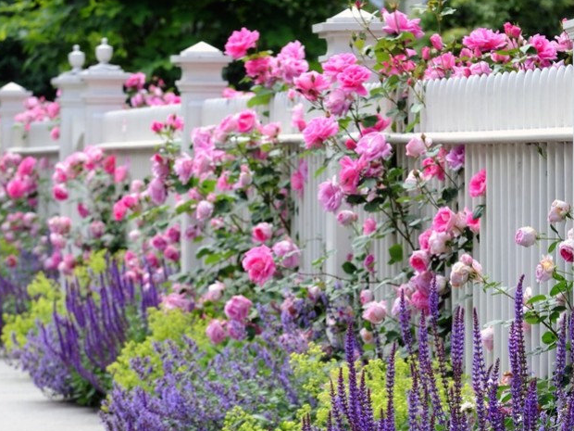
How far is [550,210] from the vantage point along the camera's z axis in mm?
8496

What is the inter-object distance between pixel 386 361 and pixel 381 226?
2.66ft

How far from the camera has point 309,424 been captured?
7.93 meters

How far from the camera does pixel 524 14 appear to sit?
28026mm

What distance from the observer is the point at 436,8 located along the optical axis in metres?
11.9

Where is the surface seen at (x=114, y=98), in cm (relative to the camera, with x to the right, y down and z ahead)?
(-119, -81, 2091)

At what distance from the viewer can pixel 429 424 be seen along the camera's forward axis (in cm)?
737

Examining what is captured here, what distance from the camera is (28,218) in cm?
2311

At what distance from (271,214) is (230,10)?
619 inches

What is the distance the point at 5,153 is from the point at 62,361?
10.8 metres

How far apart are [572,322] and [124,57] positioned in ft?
73.9

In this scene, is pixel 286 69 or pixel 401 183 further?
pixel 286 69

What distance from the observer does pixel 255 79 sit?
45.4 ft

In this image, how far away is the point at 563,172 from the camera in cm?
865

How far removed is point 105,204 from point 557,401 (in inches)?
482

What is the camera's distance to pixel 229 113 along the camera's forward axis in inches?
600

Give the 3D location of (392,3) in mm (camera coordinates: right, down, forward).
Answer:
(407, -821, 11738)

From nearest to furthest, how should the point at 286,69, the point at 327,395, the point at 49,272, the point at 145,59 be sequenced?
the point at 327,395 < the point at 286,69 < the point at 49,272 < the point at 145,59

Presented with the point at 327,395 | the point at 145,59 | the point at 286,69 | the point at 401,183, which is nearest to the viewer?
the point at 327,395

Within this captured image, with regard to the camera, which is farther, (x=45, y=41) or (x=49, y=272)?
(x=45, y=41)

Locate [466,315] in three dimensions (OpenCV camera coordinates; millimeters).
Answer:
(621, 346, 10494)

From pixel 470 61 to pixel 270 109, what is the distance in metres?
3.25
